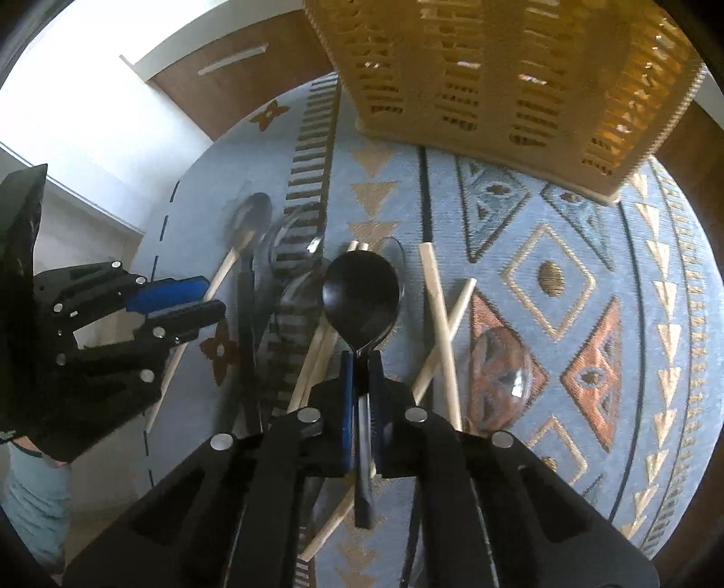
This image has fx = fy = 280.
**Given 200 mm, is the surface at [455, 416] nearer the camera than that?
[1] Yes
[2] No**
1

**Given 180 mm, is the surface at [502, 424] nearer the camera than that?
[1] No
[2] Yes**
2

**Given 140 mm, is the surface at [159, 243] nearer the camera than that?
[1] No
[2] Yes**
1

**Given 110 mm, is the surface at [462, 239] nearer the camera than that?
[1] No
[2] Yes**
1

